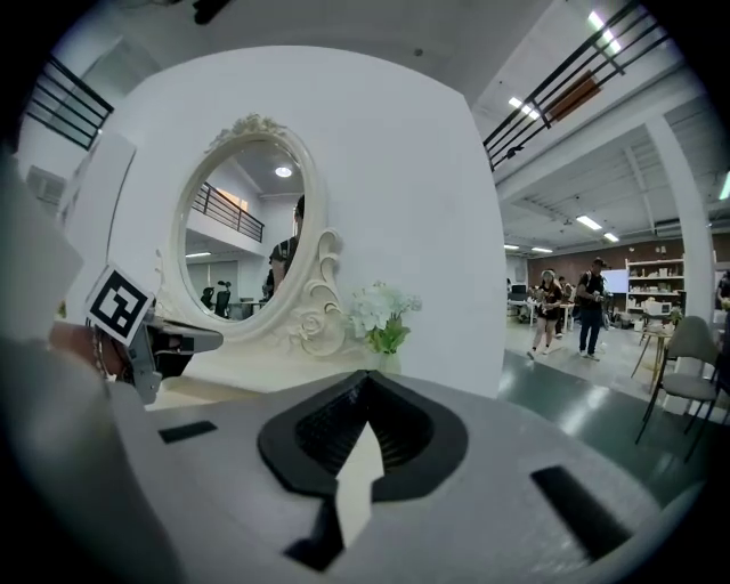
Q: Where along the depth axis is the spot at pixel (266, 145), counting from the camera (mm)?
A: 410 millimetres.
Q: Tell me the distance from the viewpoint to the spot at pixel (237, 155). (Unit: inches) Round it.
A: 16 inches.
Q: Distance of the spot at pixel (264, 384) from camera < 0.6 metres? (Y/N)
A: Y.
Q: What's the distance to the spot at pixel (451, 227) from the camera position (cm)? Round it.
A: 50 centimetres.
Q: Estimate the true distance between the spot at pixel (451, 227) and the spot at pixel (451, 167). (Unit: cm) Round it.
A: 24 centimetres.
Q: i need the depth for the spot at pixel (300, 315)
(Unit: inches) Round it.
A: 16 inches.
